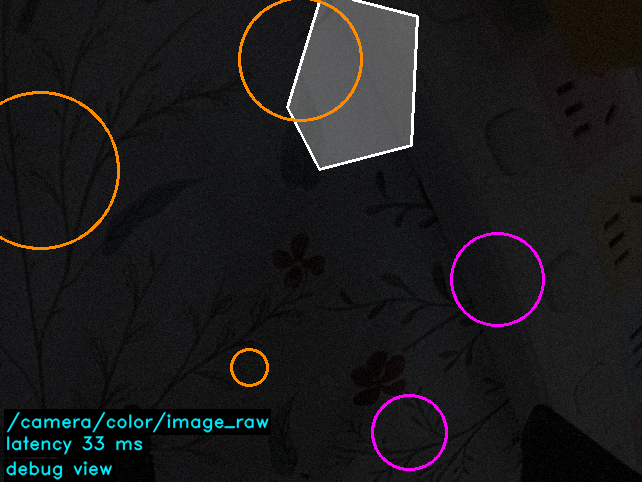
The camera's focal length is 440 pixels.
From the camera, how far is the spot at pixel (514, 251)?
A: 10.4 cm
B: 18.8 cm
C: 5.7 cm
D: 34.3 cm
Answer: A
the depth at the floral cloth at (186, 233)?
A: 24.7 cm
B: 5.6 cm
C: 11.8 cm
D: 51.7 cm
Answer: C
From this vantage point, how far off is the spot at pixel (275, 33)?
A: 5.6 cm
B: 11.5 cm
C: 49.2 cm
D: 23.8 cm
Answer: B
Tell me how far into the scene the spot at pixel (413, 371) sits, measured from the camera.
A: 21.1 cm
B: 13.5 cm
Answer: B
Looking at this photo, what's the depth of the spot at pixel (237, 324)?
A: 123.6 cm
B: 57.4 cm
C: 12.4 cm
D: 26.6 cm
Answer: C
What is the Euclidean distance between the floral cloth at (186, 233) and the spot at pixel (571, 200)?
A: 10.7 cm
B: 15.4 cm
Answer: A
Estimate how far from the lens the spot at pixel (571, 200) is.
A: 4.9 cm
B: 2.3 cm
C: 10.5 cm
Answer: C
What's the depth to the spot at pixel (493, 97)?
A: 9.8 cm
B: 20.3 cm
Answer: A
